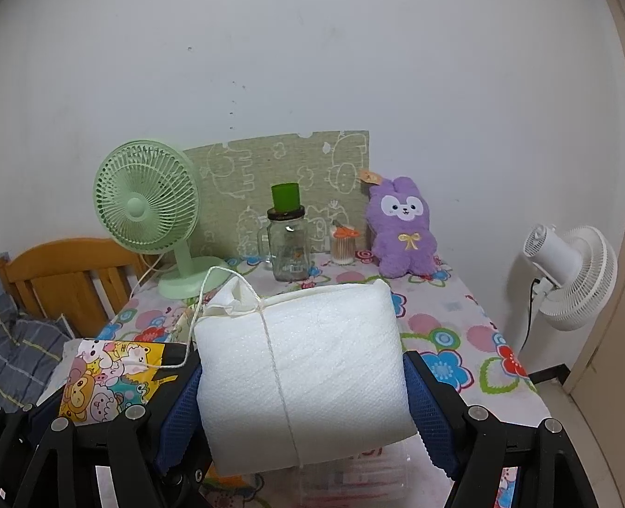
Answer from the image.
1. Is the distance from the camera to the surface at <129, 79> smaller than the distance from the camera to the surface at <234, 392>?
no
2. Between the surface at <268, 299> and the surface at <263, 249>, what's closest to the camera?
the surface at <268, 299>
3. What's the distance to the surface at <233, 363> from the camera position?
3.6 inches
